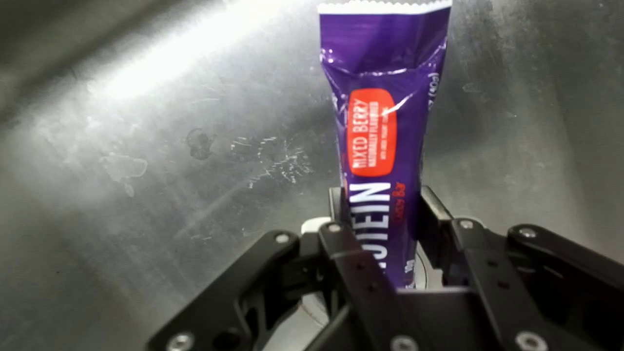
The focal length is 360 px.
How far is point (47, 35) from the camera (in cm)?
23.7
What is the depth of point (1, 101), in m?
0.248
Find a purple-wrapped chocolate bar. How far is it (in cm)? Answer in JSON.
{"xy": [382, 38], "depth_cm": 12.1}
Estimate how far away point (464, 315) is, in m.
0.087
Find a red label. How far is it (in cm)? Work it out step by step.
Location: (371, 118)
Opposite edges: (370, 176), (372, 88)
Span in the image = sqrt((372 - 370)**2 + (176 - 88)**2) = 88 px
Real span ~ 3.5 cm
Distance from the camera = focal length * real span / span in the image = 360 * 3.5 / 88 = 14.3 cm
